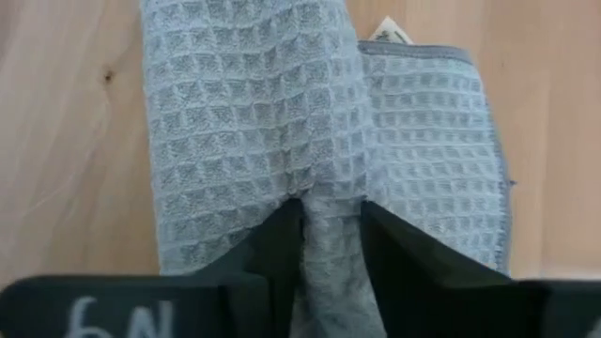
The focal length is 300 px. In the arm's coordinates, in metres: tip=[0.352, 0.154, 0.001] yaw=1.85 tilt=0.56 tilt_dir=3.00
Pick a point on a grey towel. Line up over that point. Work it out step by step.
Grey towel: at (328, 211)
Spot straight below the gripper: (329, 221)
Gap right in the picture ≈ -0.003 m
Gap up in the picture ≈ 0.003 m
Picture right, in the arm's axes = (cos(yaw), sin(yaw)) = (cos(1.85), sin(1.85)) = (-0.276, 0.961)
Picture up, in the arm's axes = (-sin(yaw), cos(yaw)) = (-0.961, -0.276)
Move = gap right × picture right + gap up × picture up = -0.003 × (-0.276, 0.961) + 0.003 × (-0.961, -0.276) = (-0.002, -0.004) m
Target = tip + move = (0.352, 0.154) + (-0.002, -0.004) = (0.350, 0.150) m
Length of the move = √((-0.002)² + (-0.004)²) = 0.004 m
Lined up before the move (within 0.02 m)? 0.004 < 0.02, so yes
